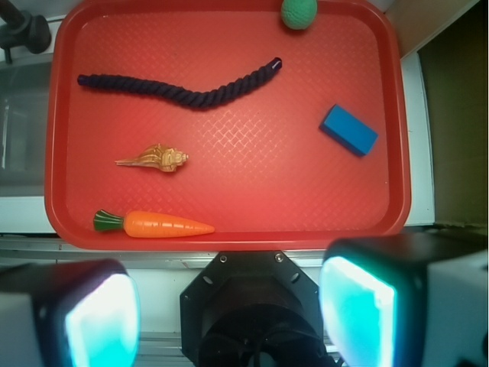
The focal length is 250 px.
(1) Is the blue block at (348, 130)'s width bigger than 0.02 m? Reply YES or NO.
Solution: YES
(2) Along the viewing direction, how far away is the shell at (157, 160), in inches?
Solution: The estimated depth of the shell at (157, 160) from the camera is 10.1 in.
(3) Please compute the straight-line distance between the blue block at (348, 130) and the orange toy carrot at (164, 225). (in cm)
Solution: The blue block at (348, 130) and the orange toy carrot at (164, 225) are 22.8 cm apart.
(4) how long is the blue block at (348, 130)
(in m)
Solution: Along its longest axis, the blue block at (348, 130) measures 0.064 m.
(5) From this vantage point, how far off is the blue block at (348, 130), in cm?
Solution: The estimated depth of the blue block at (348, 130) from the camera is 28.0 cm.
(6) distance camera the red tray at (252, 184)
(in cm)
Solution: The red tray at (252, 184) appears at a camera distance of 28.8 cm.
